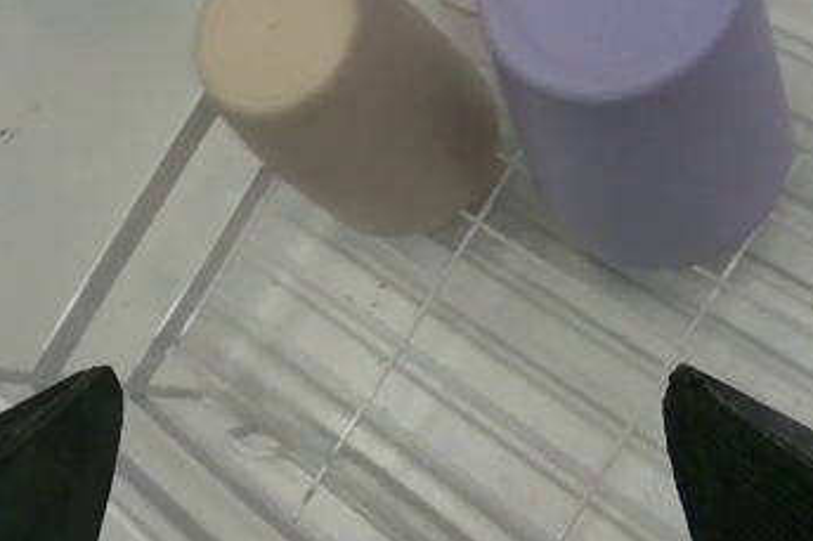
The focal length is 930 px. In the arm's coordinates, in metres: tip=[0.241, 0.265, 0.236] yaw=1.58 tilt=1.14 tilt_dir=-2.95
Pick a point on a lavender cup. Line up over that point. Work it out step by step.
Lavender cup: at (636, 53)
Spot straight below the gripper: (603, 427)
Error right in the picture ≈ 0.038 m
Error up in the picture ≈ 0.071 m
Picture right, in the arm's axes = (cos(yaw), sin(yaw)) = (cos(1.58), sin(1.58)) = (-0.009, 1.000)
Picture up, in the arm's axes = (-sin(yaw), cos(yaw)) = (-1.000, -0.009)
Move = error right × picture right + error up × picture up = 0.038 × (-0.009, 1.000) + 0.071 × (-1.000, -0.009) = (-0.071, 0.037) m
Target = tip + move = (0.241, 0.265) + (-0.071, 0.037) = (0.170, 0.302) m
Length of the move = √((-0.071)² + 0.037²) = 0.080 m
Lined up before the move (within 0.02 m)? 0.080 ≥ 0.02, so no
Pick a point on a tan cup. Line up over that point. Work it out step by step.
Tan cup: at (355, 88)
Spot straight below the gripper: (603, 427)
Error right in the picture ≈ -0.041 m
Error up in the picture ≈ 0.086 m
Picture right, in the arm's axes = (cos(yaw), sin(yaw)) = (cos(1.58), sin(1.58)) = (-0.009, 1.000)
Picture up, in the arm's axes = (-sin(yaw), cos(yaw)) = (-1.000, -0.009)
Move = error right × picture right + error up × picture up = -0.041 × (-0.009, 1.000) + 0.086 × (-1.000, -0.009) = (-0.086, -0.042) m
Target = tip + move = (0.241, 0.265) + (-0.086, -0.042) = (0.155, 0.223) m
Length of the move = √((-0.086)² + (-0.042)²) = 0.096 m
Lined up before the move (within 0.02 m)? 0.096 ≥ 0.02, so no
